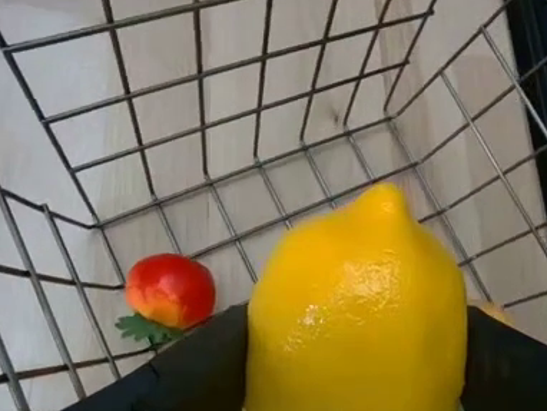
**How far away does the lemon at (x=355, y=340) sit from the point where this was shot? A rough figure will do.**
Maybe 9 centimetres.

